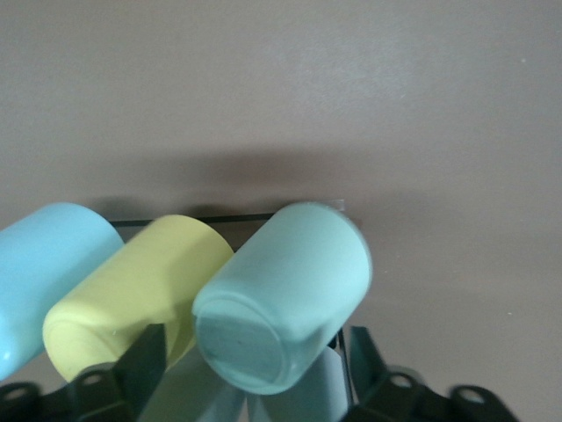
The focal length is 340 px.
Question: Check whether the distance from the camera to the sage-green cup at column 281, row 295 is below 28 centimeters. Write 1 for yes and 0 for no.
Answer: 1

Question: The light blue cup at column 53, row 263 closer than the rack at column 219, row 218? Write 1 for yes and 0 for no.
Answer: 1

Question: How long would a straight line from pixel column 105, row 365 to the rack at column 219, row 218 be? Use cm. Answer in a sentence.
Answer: Pixel column 105, row 365 and the rack at column 219, row 218 are 17.1 centimeters apart.

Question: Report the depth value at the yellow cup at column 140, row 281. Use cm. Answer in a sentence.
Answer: The estimated depth of the yellow cup at column 140, row 281 from the camera is 16.6 centimeters.

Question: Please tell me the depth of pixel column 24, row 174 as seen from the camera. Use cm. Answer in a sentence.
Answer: Pixel column 24, row 174 sits 29.4 centimeters from the camera.

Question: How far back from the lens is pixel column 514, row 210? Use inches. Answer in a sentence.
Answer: Pixel column 514, row 210 sits 11.1 inches from the camera.

